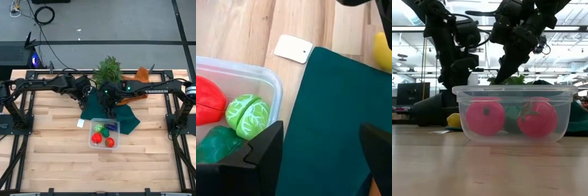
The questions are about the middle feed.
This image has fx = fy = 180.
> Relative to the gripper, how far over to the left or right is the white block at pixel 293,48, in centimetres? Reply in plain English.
In the left-right direction, the white block at pixel 293,48 is displaced from the claw by 2.6 cm to the left.
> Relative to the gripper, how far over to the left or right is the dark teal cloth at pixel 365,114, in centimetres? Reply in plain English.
In the left-right direction, the dark teal cloth at pixel 365,114 is displaced from the claw by 6.8 cm to the right.
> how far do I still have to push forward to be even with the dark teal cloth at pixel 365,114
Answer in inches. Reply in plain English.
The remaining forward travel before the fingers are even with the dark teal cloth at pixel 365,114 is 4.3 in.
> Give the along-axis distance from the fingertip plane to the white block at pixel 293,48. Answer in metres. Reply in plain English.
Projected onto the approach axis, the distance from the fingertips to the white block at pixel 293,48 comes to 0.171 m.
